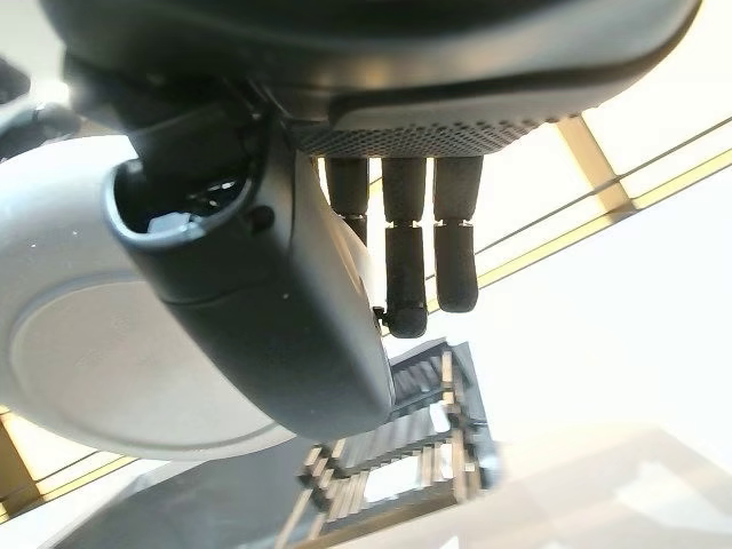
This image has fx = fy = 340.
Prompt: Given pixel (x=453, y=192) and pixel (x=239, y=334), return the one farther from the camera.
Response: pixel (x=453, y=192)

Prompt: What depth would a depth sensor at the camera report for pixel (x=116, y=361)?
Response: around 13 cm

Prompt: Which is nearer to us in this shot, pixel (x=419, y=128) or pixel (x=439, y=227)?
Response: pixel (x=419, y=128)

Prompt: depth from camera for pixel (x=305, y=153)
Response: around 7 cm

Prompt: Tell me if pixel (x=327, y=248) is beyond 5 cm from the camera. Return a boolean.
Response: true

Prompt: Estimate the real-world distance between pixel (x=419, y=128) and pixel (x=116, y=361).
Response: around 14 cm

